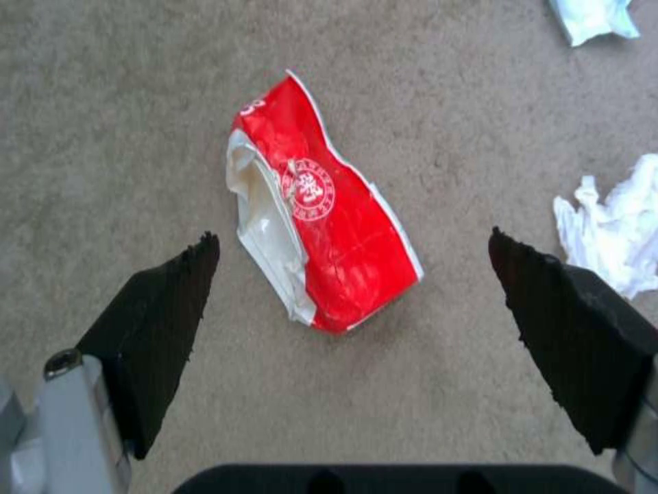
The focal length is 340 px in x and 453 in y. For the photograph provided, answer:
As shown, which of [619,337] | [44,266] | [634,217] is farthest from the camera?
[634,217]

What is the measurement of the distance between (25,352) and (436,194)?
305 mm

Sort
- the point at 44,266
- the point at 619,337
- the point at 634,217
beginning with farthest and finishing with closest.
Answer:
the point at 634,217 > the point at 44,266 > the point at 619,337

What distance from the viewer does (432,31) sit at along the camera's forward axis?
1.046 ft

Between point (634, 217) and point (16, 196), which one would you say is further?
point (634, 217)

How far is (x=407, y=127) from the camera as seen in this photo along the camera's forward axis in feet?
0.955

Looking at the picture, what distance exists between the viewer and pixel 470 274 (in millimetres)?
269

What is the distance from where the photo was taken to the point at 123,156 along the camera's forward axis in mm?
248

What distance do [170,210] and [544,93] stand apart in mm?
348

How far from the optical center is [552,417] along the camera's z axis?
253 mm

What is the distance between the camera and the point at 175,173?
251mm

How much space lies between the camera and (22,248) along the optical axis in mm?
224

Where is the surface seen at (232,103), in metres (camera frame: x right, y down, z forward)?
(-0.080, -0.086, 0.271)

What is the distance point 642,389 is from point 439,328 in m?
0.187

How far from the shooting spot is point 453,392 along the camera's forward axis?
246 millimetres

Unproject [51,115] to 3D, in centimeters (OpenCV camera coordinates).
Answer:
(-20.9, -7.2, 24.7)

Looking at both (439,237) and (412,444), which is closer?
(412,444)

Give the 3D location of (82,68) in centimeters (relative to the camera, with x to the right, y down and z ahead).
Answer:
(-19.4, -10.3, 25.9)

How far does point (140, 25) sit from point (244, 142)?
15.8cm

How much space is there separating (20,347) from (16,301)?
2.3cm

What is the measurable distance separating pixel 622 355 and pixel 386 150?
225 millimetres

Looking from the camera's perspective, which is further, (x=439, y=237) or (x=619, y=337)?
(x=439, y=237)

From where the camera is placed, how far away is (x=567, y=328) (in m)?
0.088
